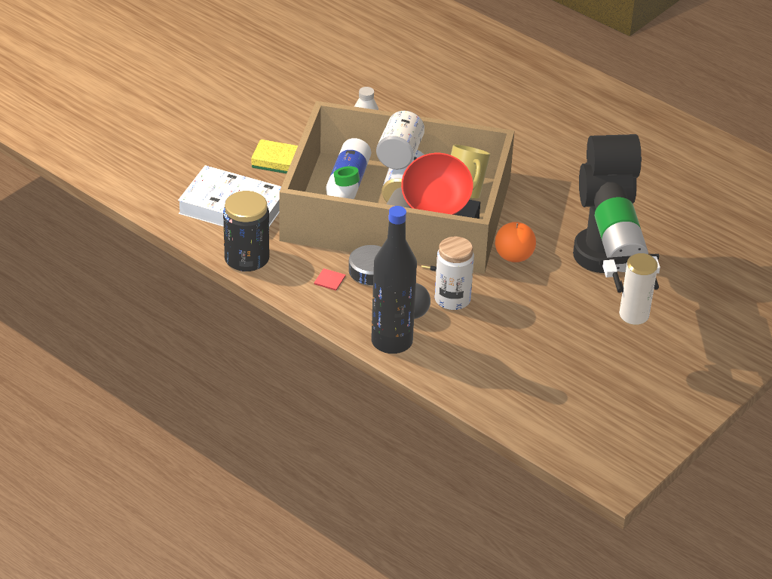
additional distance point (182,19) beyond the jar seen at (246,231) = 0.70 metres
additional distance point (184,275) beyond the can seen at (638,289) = 1.33 metres
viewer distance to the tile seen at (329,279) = 3.93 metres
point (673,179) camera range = 4.20 metres
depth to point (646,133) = 4.31 metres
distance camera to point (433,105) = 4.36 metres
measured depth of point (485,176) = 4.18 metres
